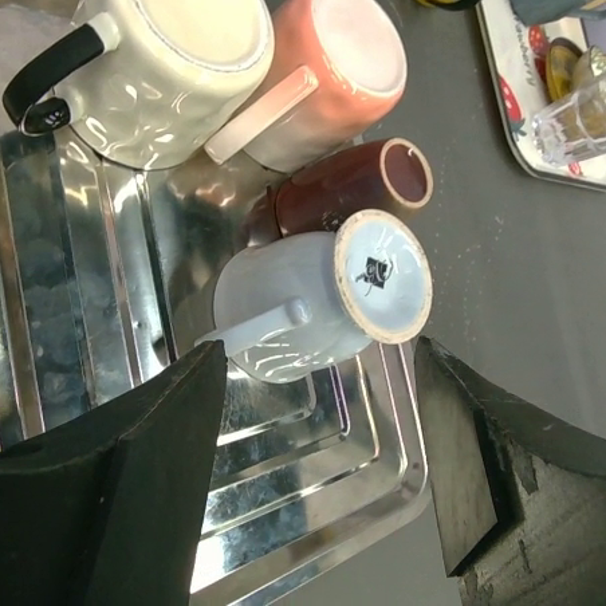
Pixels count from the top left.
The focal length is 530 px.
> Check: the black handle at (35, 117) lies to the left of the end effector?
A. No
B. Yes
B
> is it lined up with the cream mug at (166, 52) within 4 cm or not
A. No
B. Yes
A
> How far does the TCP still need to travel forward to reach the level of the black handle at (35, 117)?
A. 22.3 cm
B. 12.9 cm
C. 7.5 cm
B
